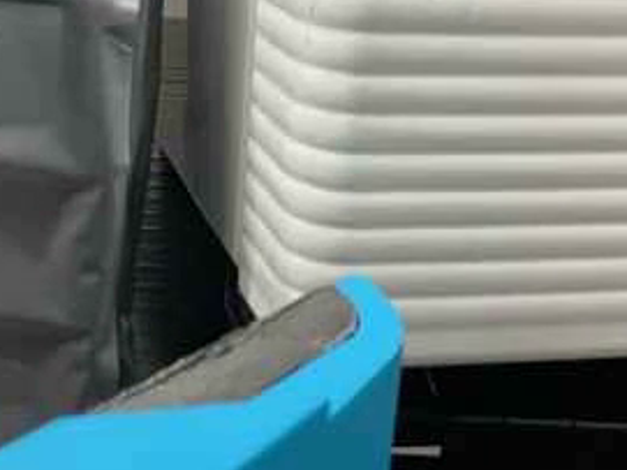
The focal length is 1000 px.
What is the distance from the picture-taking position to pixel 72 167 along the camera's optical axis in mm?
209

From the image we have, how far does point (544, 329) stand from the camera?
21.8cm

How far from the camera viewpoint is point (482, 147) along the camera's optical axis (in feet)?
0.655

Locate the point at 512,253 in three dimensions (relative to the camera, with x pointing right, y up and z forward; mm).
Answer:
(40, -4, 209)

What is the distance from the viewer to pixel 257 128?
21.5 centimetres

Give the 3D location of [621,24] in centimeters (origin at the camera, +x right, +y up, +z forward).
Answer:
(5.8, 4.0, 19.6)

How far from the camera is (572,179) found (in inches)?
8.12

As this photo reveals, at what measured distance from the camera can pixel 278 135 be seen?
0.203m

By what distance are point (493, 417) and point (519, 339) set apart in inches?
2.83

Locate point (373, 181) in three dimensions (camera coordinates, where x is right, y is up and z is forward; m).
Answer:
(0.012, 0.010, 0.197)

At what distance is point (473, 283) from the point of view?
0.209m

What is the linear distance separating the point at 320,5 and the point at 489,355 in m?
0.082

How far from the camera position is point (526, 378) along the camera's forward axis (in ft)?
0.980

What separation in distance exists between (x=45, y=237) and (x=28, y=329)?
24 mm

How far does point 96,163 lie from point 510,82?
8.6 centimetres

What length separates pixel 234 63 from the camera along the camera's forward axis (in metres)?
0.235

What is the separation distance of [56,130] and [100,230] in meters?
0.024
